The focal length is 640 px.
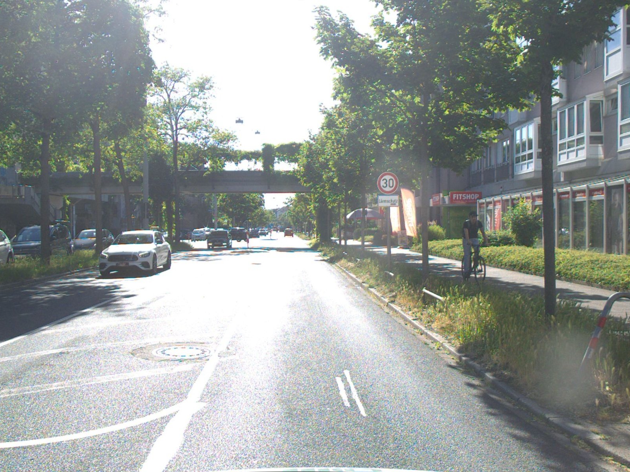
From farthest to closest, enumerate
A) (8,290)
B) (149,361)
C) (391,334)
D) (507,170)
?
1. (507,170)
2. (8,290)
3. (391,334)
4. (149,361)

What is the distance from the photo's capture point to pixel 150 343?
8.44 m

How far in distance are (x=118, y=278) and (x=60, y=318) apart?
30.8 feet

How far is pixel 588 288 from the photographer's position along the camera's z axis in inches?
577

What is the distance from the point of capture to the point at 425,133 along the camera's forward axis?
44.8 ft

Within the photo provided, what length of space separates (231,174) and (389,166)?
120 ft

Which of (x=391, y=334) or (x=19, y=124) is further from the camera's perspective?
(x=19, y=124)

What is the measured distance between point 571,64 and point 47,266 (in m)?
19.8

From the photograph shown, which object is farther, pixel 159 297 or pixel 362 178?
pixel 362 178

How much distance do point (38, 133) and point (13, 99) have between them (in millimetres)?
1523

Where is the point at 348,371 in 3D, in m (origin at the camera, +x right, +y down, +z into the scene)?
(0.38, 1.49, 7.37)

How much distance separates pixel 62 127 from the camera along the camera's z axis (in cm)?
2641

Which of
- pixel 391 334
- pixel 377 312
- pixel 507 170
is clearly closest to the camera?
pixel 391 334

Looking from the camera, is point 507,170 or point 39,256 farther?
point 507,170

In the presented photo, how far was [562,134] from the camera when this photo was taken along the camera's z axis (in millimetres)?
7441

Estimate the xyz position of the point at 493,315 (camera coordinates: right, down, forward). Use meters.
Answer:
(2.68, 1.14, 9.67)

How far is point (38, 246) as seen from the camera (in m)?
27.3

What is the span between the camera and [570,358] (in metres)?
6.77

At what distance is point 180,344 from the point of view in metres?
8.48

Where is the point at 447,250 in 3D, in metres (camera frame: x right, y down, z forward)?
(6.06, 0.62, 29.28)

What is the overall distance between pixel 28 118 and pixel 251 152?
123ft

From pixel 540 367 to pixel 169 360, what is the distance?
4.16 m

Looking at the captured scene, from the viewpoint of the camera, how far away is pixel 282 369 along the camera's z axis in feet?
23.7
